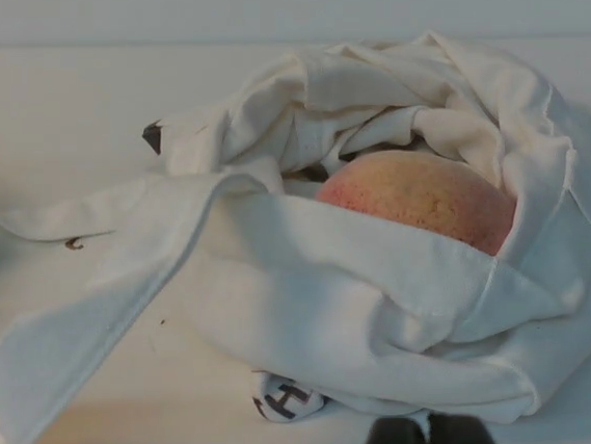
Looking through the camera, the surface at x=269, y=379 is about 0.335 m away.
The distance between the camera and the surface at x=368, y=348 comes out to 0.303 m.
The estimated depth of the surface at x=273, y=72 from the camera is 0.414 m.
